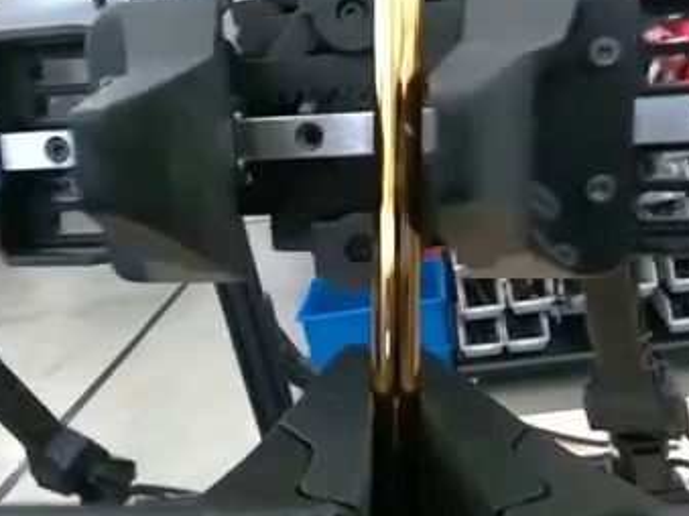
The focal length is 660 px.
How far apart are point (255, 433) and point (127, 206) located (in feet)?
8.133

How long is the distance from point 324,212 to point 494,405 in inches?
3.49

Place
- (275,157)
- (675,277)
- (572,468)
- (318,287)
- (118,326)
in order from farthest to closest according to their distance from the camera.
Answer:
(118,326) → (318,287) → (675,277) → (275,157) → (572,468)

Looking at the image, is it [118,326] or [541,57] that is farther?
[118,326]

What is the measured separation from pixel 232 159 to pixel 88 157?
0.066m

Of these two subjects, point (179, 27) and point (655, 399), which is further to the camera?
point (655, 399)

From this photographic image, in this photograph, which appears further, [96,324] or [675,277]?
[96,324]

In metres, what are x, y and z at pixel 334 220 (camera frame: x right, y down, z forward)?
(-0.003, -0.009, 0.162)

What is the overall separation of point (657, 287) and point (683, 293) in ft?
0.296

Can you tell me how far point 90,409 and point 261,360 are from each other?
2.554m

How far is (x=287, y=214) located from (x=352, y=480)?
0.345ft

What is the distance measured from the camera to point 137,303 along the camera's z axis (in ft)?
13.237

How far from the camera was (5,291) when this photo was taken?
476.5cm

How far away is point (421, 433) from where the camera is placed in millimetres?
80

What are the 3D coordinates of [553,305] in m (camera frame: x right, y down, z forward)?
(0.738, 0.170, 2.366)

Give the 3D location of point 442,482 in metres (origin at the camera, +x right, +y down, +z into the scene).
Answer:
(0.011, 0.025, 0.074)

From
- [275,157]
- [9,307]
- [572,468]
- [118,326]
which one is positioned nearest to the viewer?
[572,468]

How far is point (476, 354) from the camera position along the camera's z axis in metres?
2.411

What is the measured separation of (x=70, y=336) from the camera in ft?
12.293

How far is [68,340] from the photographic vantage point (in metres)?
3.688

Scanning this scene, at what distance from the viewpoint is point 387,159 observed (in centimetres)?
8.7

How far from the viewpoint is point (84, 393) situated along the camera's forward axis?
120.07 inches

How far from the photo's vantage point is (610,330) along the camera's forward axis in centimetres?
60.6
